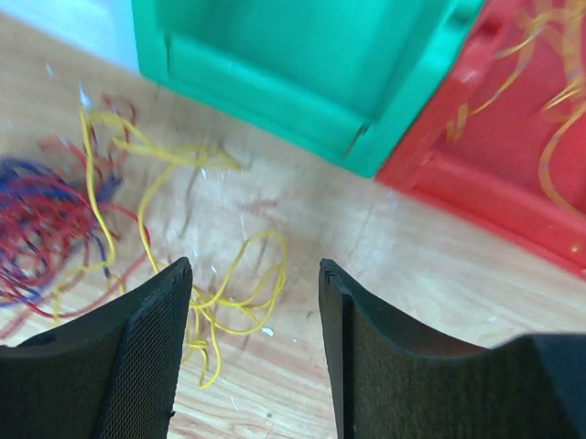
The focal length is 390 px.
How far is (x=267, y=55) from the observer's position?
20.5 cm

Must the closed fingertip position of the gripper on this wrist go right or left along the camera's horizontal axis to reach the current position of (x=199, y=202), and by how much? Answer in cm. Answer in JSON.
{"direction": "left", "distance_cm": 3.9}

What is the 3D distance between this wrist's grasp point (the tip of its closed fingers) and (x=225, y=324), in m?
0.09

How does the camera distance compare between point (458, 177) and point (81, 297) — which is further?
point (81, 297)

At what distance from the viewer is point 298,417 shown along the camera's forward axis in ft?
0.75

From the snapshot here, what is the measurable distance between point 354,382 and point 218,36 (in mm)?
183

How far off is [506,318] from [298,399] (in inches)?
4.85

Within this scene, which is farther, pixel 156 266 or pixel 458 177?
pixel 156 266

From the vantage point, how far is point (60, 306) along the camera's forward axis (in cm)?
22.8

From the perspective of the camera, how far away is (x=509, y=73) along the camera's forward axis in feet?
0.66

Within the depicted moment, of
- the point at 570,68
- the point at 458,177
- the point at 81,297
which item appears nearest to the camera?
the point at 458,177

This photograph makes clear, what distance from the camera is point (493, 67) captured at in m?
0.20

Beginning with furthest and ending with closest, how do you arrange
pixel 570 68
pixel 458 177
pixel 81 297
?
pixel 81 297 → pixel 570 68 → pixel 458 177

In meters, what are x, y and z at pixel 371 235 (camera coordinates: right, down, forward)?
(0.042, 0.009, 0.216)

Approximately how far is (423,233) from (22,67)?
244 millimetres

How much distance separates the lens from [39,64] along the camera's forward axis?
21.4 centimetres

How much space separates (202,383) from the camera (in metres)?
0.23

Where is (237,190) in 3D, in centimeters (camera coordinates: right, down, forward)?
(-3.1, -1.6, 21.6)

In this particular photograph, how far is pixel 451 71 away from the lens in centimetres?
13.2

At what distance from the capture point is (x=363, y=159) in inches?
6.86

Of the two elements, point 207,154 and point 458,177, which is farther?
point 207,154

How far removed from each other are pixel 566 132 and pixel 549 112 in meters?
0.01

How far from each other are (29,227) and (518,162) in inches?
9.43

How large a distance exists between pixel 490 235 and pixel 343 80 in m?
0.11

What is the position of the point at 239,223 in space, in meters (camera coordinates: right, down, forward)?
(-0.030, 0.002, 0.218)

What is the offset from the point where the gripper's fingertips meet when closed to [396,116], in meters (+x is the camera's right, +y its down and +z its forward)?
(0.053, -0.058, 0.004)

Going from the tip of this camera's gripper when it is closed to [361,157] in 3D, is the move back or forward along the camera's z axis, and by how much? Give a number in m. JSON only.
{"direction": "forward", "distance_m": 0.025}
